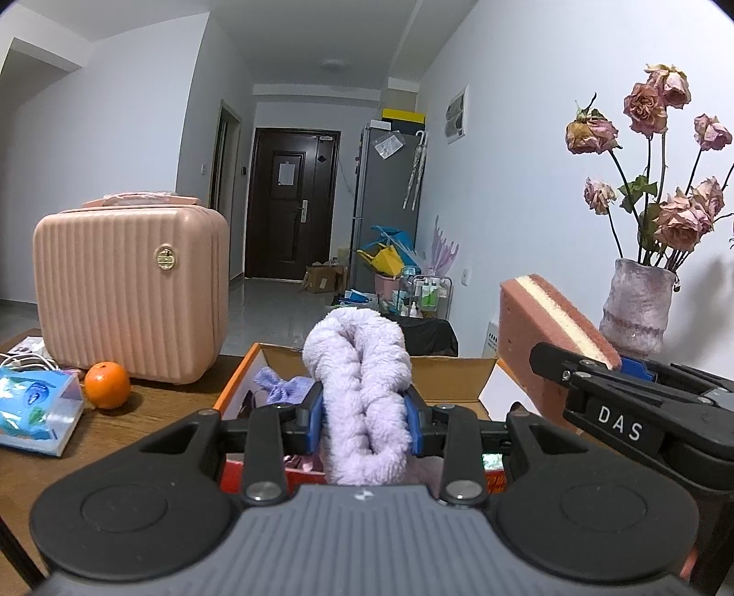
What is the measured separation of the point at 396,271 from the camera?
2502 millimetres

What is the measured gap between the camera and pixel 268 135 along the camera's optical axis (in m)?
4.16

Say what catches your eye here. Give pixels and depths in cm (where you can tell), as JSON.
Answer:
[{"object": "purple cloth", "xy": [280, 388], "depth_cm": 31.9}, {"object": "brown worktop", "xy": [152, 408], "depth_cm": 35.2}, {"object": "cardboard box", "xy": [459, 374], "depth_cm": 45.2}, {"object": "pink suitcase", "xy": [129, 294], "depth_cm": 35.6}, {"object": "blue tissue pack", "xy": [35, 413]}, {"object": "fluffy lilac towel", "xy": [360, 394], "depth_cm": 13.1}]

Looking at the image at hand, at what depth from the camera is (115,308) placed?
358mm

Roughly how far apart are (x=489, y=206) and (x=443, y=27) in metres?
1.68

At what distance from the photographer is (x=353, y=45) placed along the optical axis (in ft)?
8.60

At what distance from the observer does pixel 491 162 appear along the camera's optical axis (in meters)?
1.54

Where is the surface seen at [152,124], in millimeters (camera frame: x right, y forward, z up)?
(-1687, 2051, 1443)

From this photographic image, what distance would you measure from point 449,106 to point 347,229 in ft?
8.93

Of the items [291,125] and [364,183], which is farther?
[291,125]

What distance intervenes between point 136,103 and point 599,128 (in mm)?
3087

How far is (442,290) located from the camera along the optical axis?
2.02 m

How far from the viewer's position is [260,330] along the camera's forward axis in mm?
2847

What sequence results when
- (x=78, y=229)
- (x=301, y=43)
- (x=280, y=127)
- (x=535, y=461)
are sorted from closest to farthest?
(x=535, y=461) < (x=78, y=229) < (x=301, y=43) < (x=280, y=127)

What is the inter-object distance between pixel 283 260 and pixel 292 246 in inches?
9.36

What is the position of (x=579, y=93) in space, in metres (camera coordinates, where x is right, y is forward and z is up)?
(0.706, 0.801, 0.704)

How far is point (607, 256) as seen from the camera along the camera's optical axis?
77.9 cm

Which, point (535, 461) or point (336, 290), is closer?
point (535, 461)
